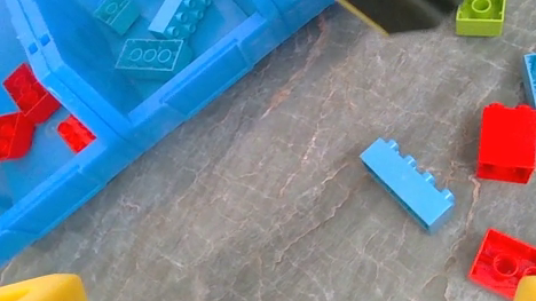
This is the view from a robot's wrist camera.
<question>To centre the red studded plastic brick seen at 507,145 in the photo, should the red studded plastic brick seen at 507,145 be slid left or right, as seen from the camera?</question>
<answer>left</answer>
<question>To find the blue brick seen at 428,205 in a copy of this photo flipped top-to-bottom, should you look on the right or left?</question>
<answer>right</answer>
